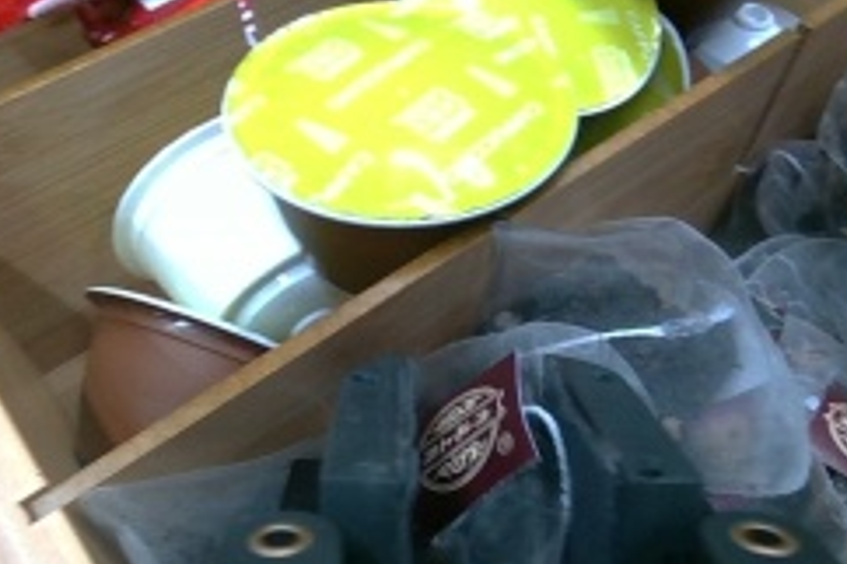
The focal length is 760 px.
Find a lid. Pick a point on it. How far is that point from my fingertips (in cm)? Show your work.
Where the fingertips would meet: pixel (468, 411), depth ≈ 11.2 cm
Lid: pixel (400, 113), depth ≈ 11.0 cm
Ahead = object depth - fingertip depth = 11.0 - 11.2 = -0.2 cm
Right of the fingertips ≈ -1.0 cm
Down from the fingertips ≈ -4.3 cm
Total distance = sqrt(ahead^2 + right^2 + down^2) = sqrt((-0.2)^2 + (-1.0)^2 + (-4.3)^2) = 4.4 cm
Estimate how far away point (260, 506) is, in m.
0.090
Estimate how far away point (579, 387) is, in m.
0.084
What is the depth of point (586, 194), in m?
0.117
